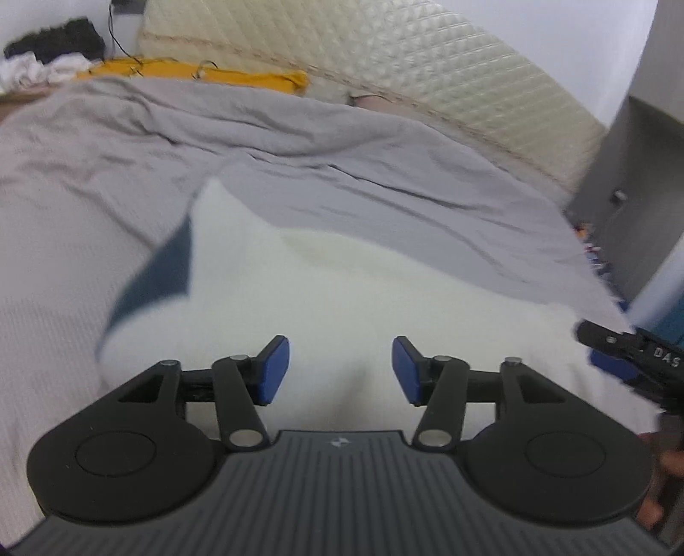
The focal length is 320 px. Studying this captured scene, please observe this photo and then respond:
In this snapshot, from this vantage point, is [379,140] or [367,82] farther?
[367,82]

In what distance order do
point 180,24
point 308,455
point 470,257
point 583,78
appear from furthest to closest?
point 583,78 > point 180,24 > point 470,257 > point 308,455

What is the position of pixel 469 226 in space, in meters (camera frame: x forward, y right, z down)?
(0.667, 0.282, -0.097)

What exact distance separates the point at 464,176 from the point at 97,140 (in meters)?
0.807

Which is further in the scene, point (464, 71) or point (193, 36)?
point (464, 71)

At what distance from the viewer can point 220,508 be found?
0.130 feet

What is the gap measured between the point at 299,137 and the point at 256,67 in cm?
42.6

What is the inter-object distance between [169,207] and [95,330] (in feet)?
0.668

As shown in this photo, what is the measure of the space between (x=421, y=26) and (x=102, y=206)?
988 millimetres

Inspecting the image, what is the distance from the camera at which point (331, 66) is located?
0.843 metres

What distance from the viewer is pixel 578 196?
3.644 ft

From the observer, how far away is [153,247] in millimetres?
306

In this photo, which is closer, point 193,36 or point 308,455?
point 308,455

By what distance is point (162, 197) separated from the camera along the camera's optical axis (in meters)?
0.382

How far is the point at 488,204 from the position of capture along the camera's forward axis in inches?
29.75

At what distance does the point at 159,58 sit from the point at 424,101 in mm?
869

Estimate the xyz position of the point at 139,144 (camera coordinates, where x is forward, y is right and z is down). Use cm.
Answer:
(46.5, -36.8, -22.9)

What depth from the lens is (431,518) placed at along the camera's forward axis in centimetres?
3.9

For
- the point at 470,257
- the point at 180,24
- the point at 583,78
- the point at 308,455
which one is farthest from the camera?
the point at 583,78

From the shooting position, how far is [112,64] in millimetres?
586

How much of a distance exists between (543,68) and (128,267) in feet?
4.633

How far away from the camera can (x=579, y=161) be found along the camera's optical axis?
101.4 cm

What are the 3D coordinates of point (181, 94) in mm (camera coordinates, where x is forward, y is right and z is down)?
(547, -343, -374)
